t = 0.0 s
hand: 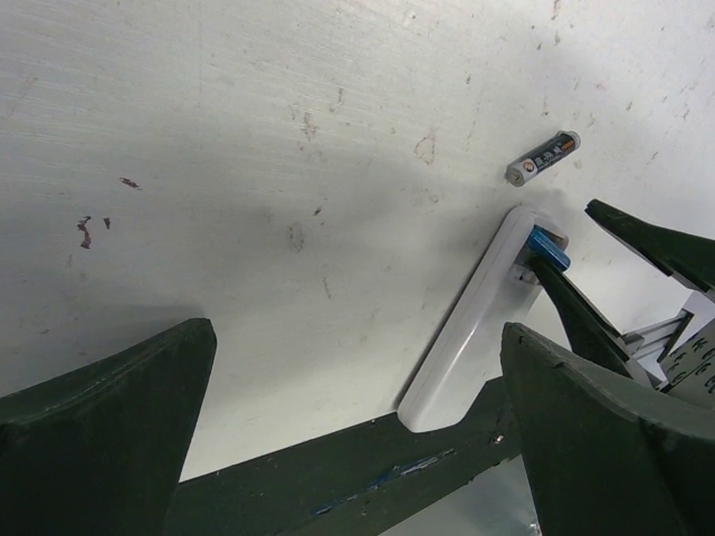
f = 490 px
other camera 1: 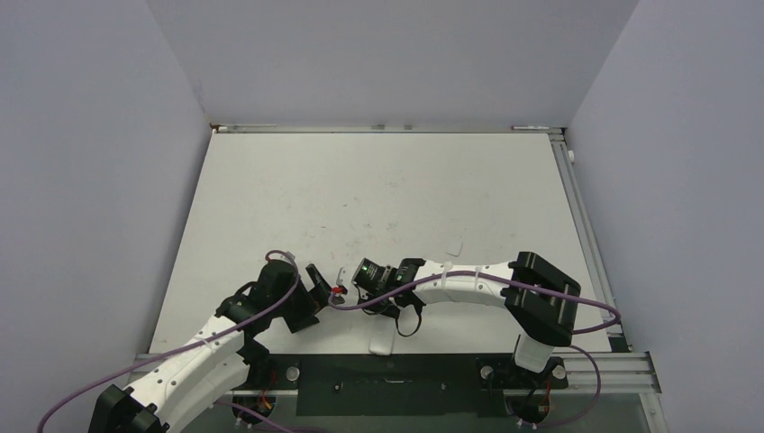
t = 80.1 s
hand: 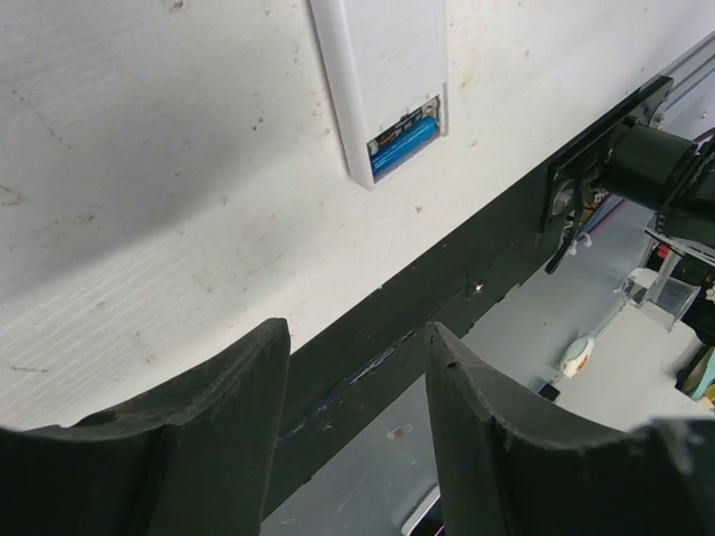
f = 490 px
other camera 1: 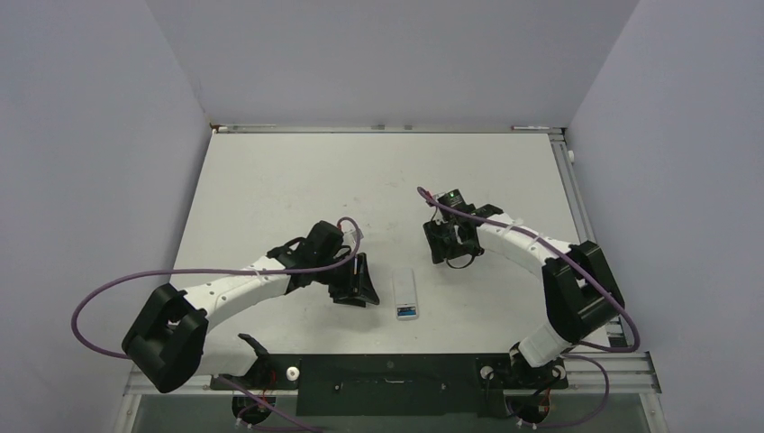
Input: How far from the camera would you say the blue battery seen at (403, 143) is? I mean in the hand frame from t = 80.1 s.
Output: Approximately 8.5 inches
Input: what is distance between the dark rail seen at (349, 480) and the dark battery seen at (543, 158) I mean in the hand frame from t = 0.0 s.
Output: Approximately 8.1 inches
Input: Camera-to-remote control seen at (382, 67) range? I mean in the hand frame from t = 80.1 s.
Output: Approximately 7.1 inches
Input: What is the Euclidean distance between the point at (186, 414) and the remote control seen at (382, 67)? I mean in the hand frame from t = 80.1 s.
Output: Approximately 5.8 inches
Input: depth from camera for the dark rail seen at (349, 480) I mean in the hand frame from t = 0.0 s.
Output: Approximately 11.0 inches
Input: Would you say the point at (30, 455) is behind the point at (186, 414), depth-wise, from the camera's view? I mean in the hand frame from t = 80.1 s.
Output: No
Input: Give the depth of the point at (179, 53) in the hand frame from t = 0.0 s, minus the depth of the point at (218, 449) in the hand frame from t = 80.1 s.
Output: 1.2 inches
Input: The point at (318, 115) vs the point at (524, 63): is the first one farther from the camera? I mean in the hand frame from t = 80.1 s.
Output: No
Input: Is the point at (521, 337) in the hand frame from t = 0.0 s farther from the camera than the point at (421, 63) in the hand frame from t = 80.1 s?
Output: No
